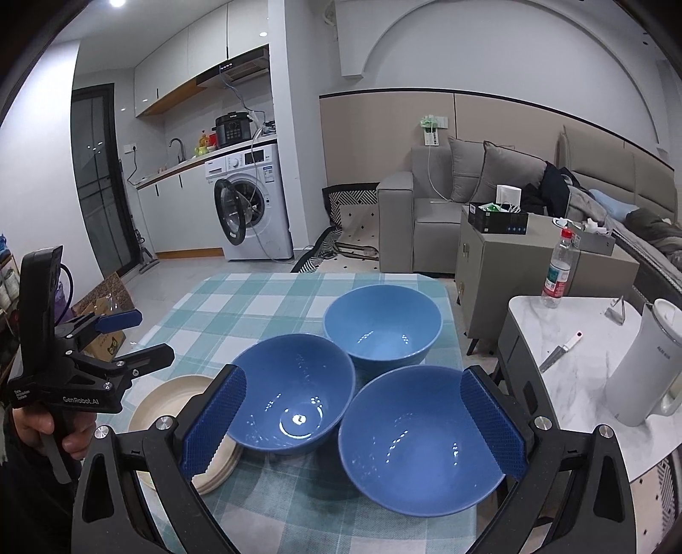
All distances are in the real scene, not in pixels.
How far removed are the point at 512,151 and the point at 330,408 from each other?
1.592 m

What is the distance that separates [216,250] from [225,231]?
0.441 meters

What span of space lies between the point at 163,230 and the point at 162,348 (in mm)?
2733

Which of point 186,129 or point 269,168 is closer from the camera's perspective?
point 269,168

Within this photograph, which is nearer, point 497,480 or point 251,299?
point 497,480

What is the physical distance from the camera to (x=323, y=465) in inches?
10.43

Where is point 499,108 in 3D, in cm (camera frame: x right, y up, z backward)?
(111.6, 142.2, -136.4)

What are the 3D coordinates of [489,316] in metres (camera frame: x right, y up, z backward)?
(0.469, -0.075, -0.807)

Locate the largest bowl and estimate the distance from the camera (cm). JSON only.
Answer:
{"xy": [420, 435], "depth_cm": 27.2}

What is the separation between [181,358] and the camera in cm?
43.3

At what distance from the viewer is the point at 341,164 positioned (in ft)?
6.378

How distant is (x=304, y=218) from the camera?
5.608ft

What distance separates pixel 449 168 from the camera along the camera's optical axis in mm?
1612

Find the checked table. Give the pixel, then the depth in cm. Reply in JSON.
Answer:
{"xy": [273, 298], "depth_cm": 59.2}

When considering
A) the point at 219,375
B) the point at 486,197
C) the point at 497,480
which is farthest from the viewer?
the point at 486,197

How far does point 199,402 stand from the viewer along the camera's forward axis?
0.244 feet

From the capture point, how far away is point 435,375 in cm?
27.7

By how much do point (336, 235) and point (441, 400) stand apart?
199.2 cm

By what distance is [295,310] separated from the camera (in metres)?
0.548
